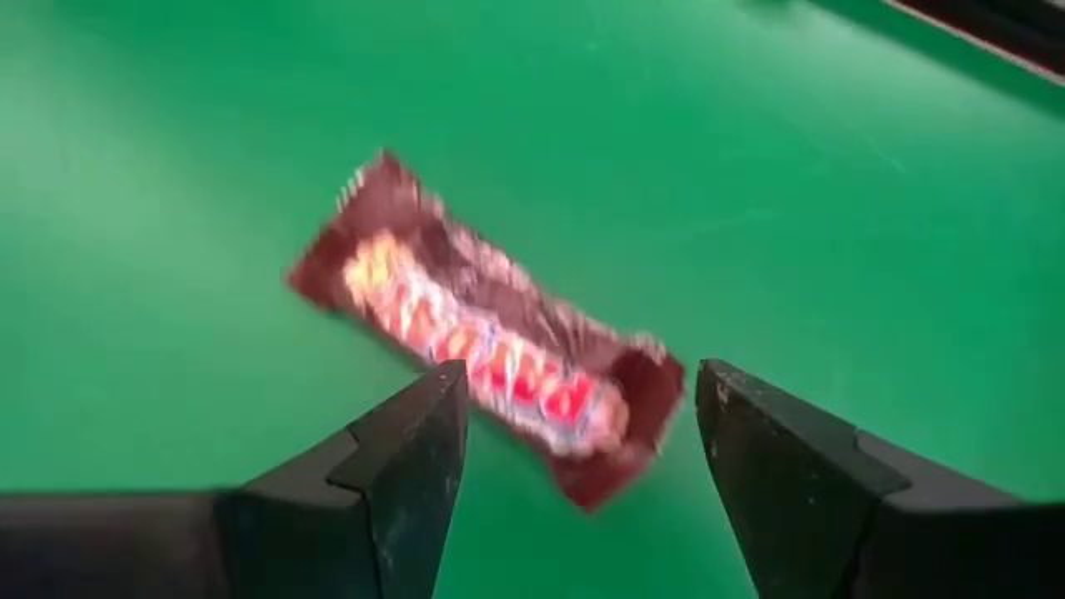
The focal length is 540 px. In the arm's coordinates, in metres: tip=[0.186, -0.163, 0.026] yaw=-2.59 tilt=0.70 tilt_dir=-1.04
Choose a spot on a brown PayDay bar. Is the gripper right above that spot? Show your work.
Brown PayDay bar: at (578, 385)
Going straight down, the gripper lands at: (576, 396)
Offset right in the image ≈ 0.000 m
Offset up in the image ≈ 0.002 m
Image right, in the arm's axes = (cos(yaw), sin(yaw)) = (cos(-2.59), sin(-2.59)) = (-0.852, -0.524)
Image up, in the arm's axes = (-sin(yaw), cos(yaw)) = (0.524, -0.852)
Move = offset right × image right + offset up × image up = 0.000 × (-0.852, -0.524) + 0.002 × (0.524, -0.852) = (0.001, -0.002) m
Goal = tip + move = (0.186, -0.163) + (0.001, -0.002) = (0.187, -0.165) m
Distance to move = √(0.001² + (-0.002)²) = 0.002 m
Lined up (within 0.02 m)? 0.002 < 0.02, so yes
